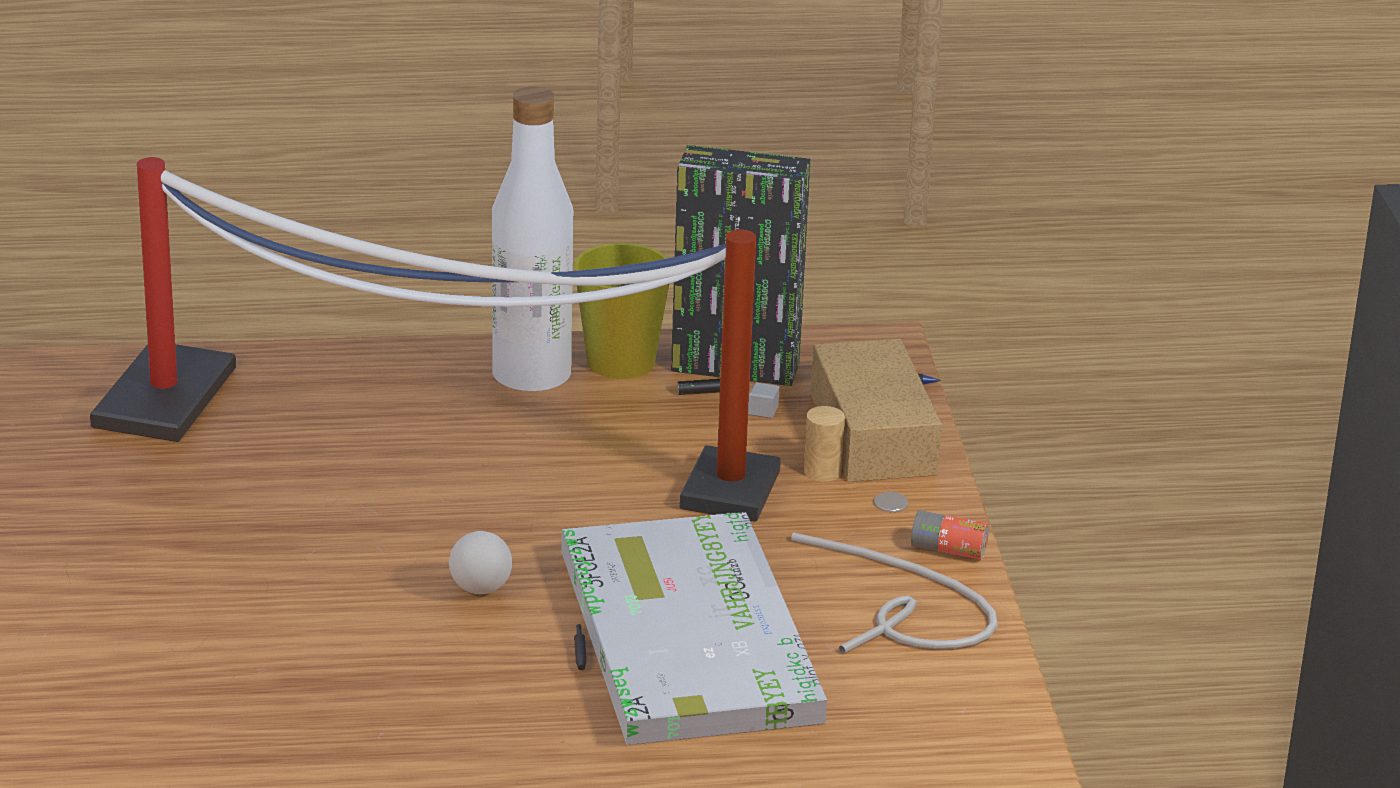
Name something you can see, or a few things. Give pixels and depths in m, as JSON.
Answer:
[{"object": "bottle", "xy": [532, 246], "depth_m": 2.415}, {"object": "coin", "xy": [890, 502], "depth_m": 2.355}]

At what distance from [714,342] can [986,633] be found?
0.387 m

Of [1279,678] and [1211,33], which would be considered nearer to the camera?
[1279,678]

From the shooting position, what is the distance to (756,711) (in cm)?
210.8

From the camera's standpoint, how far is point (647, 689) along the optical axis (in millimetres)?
2118

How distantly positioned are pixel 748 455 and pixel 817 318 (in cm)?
146.3

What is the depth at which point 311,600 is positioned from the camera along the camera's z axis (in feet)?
7.313

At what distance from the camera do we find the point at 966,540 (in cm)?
228.5

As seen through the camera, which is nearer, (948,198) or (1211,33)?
(948,198)

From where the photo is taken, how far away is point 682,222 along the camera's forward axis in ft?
8.013

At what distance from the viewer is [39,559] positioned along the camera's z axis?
2261mm

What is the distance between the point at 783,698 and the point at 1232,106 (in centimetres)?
241.2

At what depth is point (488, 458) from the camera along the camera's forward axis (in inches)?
94.21

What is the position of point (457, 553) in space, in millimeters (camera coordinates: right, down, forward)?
(-164, 108, 2223)

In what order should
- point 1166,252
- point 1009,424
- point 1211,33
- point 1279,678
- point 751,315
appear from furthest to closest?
point 1211,33, point 1166,252, point 1009,424, point 1279,678, point 751,315

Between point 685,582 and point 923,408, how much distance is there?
26.3 cm

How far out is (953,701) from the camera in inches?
84.72

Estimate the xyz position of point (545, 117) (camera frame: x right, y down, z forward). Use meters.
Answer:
(-0.112, -0.200, 2.382)
